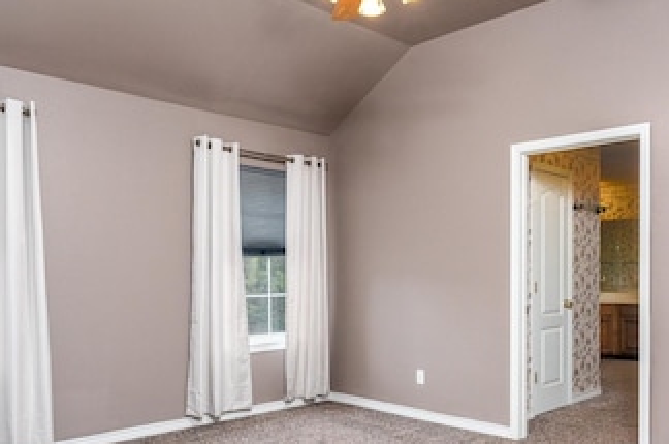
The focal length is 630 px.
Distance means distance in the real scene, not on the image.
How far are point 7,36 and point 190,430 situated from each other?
2.96 m

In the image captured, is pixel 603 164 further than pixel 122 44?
Yes

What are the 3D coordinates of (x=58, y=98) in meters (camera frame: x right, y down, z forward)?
(-1.86, -0.82, 4.37)

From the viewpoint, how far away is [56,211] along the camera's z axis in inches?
169

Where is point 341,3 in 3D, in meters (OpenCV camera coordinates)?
(0.04, -1.00, 3.00)

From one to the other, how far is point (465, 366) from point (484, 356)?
19 cm

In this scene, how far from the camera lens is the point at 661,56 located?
391 centimetres

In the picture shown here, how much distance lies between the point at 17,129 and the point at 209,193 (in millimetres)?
1427

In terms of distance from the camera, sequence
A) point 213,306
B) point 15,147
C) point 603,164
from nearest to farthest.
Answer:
point 15,147 < point 213,306 < point 603,164

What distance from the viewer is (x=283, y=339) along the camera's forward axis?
18.5ft

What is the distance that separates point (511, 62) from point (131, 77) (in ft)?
8.95

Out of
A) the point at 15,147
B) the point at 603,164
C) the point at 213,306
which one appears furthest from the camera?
the point at 603,164

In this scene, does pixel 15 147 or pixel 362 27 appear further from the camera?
pixel 362 27

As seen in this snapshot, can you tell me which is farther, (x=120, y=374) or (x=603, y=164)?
(x=603, y=164)

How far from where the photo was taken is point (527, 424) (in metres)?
4.70

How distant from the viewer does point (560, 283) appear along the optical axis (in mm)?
5580

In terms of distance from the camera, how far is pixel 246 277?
557 centimetres

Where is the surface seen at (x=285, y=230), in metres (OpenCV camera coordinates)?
(-0.43, 0.09, 5.61)

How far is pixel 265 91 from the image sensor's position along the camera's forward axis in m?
5.19

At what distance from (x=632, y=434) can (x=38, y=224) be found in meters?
4.41

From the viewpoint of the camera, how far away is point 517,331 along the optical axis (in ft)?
14.8

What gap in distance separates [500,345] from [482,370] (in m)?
0.26

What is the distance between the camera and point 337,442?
14.4 ft
